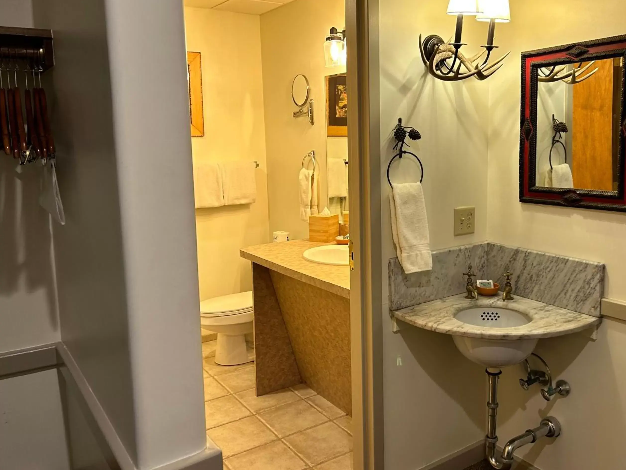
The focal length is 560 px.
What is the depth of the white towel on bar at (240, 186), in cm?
406.2
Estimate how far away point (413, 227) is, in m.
2.170
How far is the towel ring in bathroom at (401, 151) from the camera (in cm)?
215.4
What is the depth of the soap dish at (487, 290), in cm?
236.1
